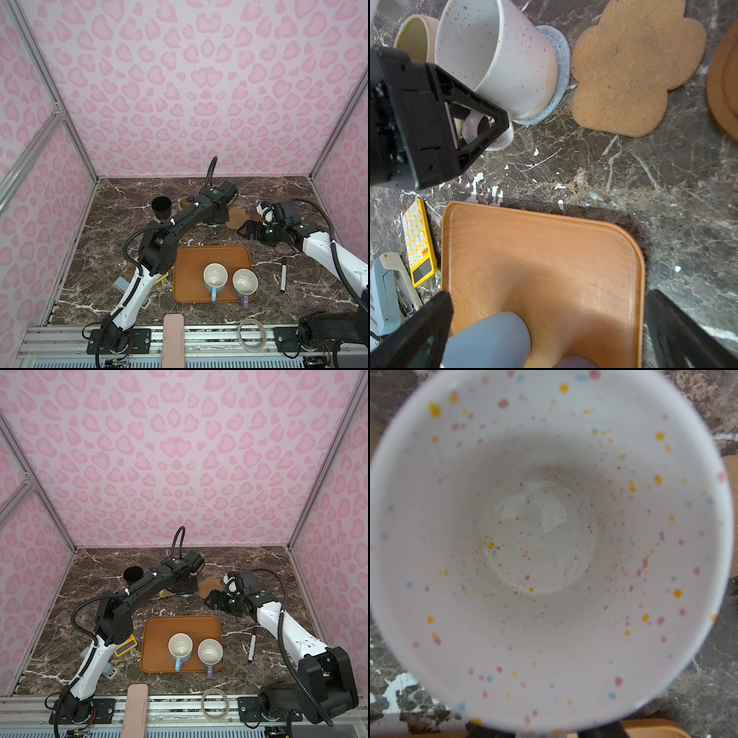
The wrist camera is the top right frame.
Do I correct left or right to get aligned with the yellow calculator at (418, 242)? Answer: left
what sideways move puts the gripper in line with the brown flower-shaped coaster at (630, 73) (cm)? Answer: right by 8 cm
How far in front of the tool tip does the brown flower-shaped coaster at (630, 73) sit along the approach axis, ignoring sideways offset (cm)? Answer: 15 cm
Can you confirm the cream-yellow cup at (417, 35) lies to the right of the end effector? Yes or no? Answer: no
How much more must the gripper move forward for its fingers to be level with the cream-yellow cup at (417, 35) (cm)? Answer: 24 cm
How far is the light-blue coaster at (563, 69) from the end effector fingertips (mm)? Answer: 216 mm
